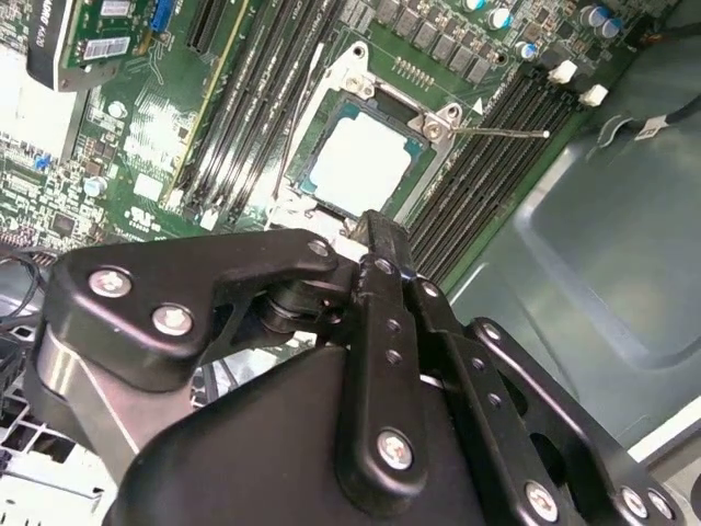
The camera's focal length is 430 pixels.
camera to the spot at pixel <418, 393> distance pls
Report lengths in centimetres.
7.7 centimetres

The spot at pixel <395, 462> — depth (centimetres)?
6.0 centimetres

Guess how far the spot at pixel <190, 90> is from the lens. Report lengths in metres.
0.218 metres

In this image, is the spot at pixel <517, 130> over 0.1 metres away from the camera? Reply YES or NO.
YES

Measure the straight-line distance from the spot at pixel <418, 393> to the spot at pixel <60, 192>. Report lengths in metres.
0.249 metres

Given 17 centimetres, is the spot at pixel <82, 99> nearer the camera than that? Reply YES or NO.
NO

